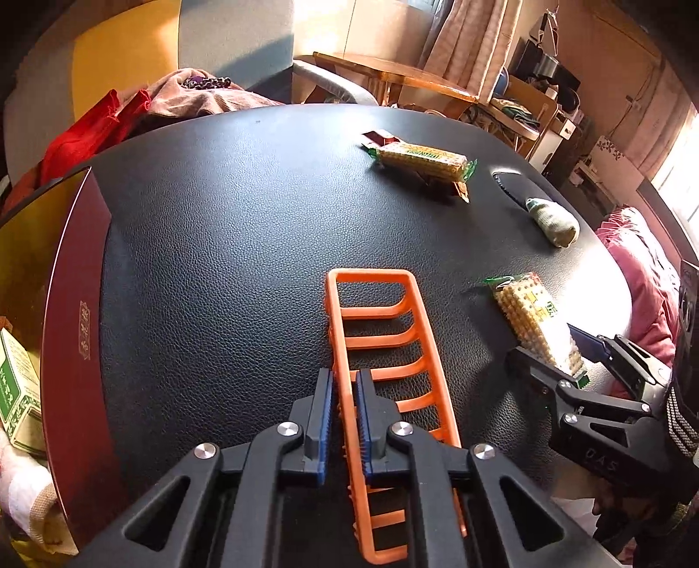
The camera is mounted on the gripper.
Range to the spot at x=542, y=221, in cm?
25 cm
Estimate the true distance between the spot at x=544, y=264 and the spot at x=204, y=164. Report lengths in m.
0.37 m
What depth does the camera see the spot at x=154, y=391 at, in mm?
109 mm
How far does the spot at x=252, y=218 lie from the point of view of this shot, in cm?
18 cm
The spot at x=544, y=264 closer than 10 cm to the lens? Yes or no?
No
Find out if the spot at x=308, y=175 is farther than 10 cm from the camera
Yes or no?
Yes
